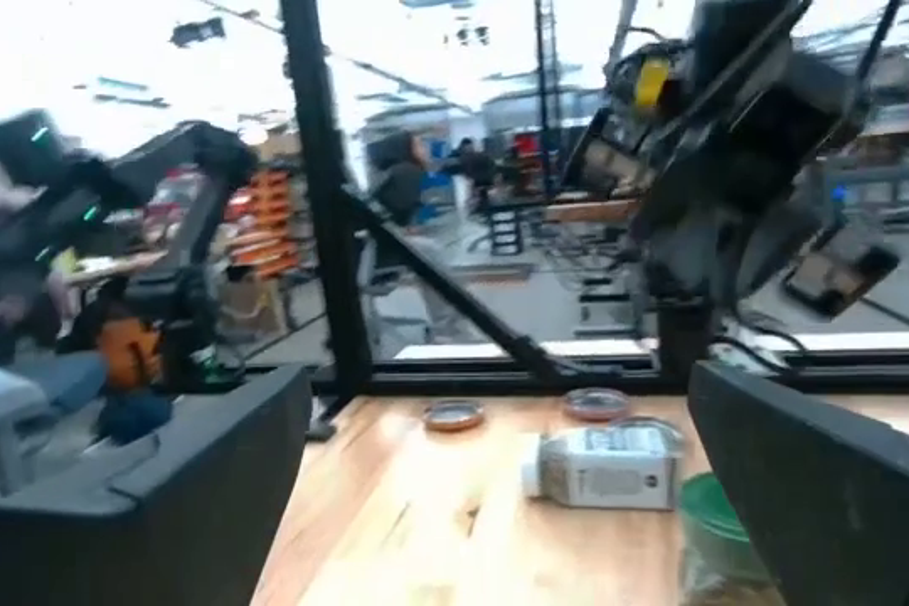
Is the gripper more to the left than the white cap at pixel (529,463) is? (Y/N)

Y.

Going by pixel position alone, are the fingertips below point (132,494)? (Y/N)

N.

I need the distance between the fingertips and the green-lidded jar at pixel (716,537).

About 12.4 cm.

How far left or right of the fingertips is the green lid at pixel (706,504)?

Right by 8.1 cm.

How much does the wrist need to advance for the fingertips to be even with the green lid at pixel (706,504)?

About 6.2 cm.

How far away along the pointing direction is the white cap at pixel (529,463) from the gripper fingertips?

About 23.1 cm.

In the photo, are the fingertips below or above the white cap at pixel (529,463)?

Above.

